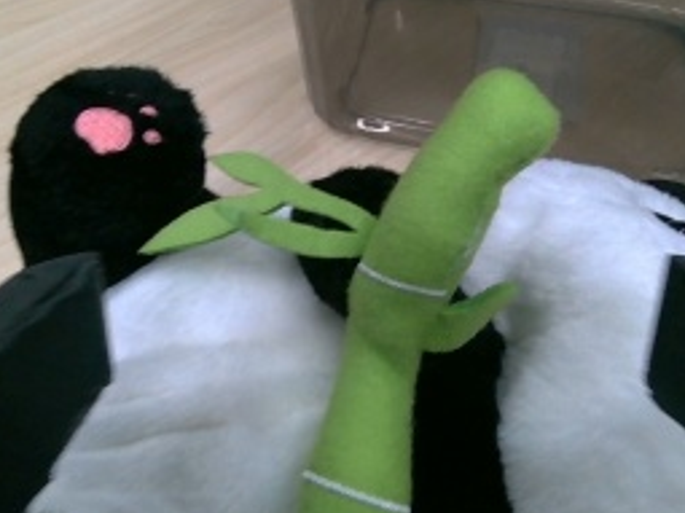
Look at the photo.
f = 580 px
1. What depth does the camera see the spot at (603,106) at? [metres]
Roughly 0.229 metres.
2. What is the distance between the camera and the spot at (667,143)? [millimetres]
The depth is 240 millimetres.
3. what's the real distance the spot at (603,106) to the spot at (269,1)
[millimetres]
~193 millimetres
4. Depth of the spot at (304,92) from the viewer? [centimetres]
Depth: 29.1 centimetres.
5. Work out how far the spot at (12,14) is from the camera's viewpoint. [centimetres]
The depth is 32.1 centimetres.
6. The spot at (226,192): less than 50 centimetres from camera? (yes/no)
yes
